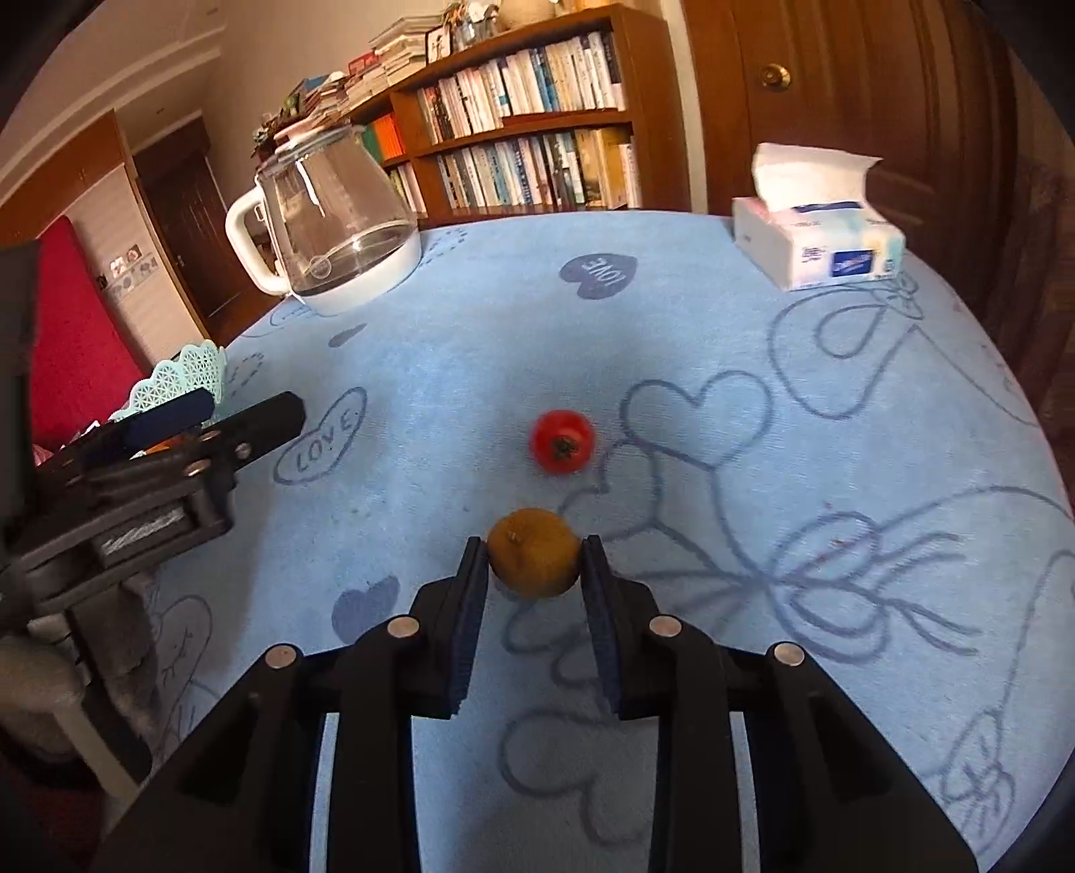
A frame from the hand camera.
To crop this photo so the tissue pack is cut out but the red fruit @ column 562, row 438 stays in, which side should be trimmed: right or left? right
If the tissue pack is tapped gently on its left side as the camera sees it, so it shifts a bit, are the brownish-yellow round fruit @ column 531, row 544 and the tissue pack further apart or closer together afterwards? further apart
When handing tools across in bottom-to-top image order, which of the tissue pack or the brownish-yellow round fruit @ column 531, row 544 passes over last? the tissue pack
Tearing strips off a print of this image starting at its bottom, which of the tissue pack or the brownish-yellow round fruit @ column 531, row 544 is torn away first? the brownish-yellow round fruit
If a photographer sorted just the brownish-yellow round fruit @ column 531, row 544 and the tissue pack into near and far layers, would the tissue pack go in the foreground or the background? the background
